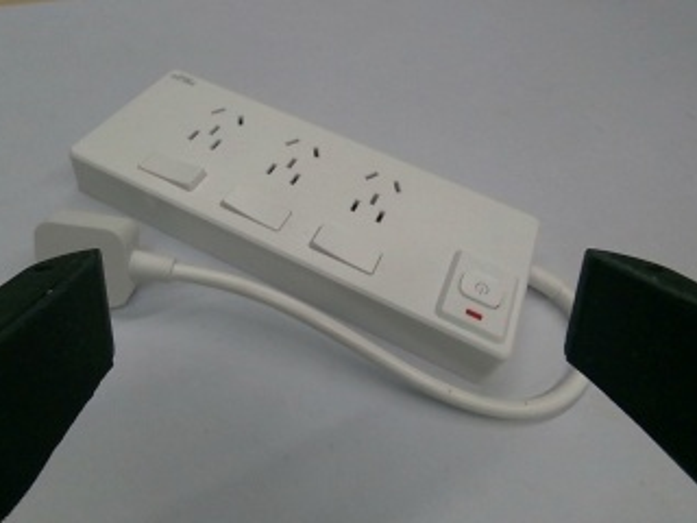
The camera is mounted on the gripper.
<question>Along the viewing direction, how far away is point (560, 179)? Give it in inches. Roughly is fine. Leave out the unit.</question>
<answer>12</answer>
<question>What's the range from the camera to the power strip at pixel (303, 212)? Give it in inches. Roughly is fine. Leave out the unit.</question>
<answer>8</answer>
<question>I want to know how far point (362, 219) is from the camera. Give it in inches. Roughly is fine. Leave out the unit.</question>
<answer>8</answer>
